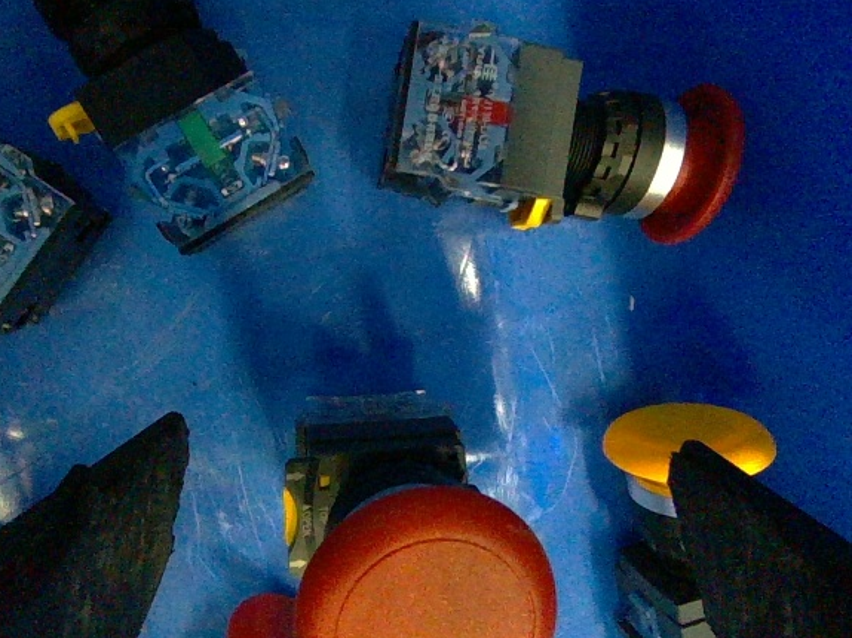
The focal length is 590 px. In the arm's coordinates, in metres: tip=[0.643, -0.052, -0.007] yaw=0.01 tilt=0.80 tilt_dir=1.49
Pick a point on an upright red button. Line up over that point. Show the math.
Upright red button: pixel (425, 580)
Where the gripper would land: (413, 443)
Gap right in the picture ≈ -0.004 m
Gap up in the picture ≈ -0.020 m
Picture right, in the arm's axes = (cos(yaw), sin(yaw)) = (cos(0.01), sin(0.01)) = (1.000, 0.010)
Picture up, in the arm's axes = (-sin(yaw), cos(yaw)) = (-0.010, 1.000)
Move = gap right * picture right + gap up * picture up = -0.004 * (1.000, 0.010) + (-0.020) * (-0.010, 1.000) = (-0.004, -0.020) m
Goal = tip + move = (0.643, -0.052) + (-0.004, -0.020) = (0.639, -0.072) m
Length of the move = sqrt((-0.004)^2 + (-0.020)^2) = 0.02040 m
Lined up before the move (within 0.02 m)? 0.02040 >= 0.02, so no
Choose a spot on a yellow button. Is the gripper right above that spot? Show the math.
Yellow button: pixel (653, 432)
Where the gripper would land: (413, 443)
Gap right in the picture ≈ 0.065 m
Gap up in the picture ≈ 0.005 m
Picture right, in the arm's axes = (cos(yaw), sin(yaw)) = (cos(0.01), sin(0.01)) = (1.000, 0.010)
Picture up, in the arm's axes = (-sin(yaw), cos(yaw)) = (-0.010, 1.000)
Move = gap right * picture right + gap up * picture up = 0.065 * (1.000, 0.010) + 0.005 * (-0.010, 1.000) = (0.065, 0.006) m
Goal = tip + move = (0.643, -0.052) + (0.065, 0.006) = (0.708, -0.046) m
Length of the move = sqrt(0.065^2 + 0.006^2) = 0.065 m
Lined up (within 0.02 m)? 0.065 >= 0.02, so no
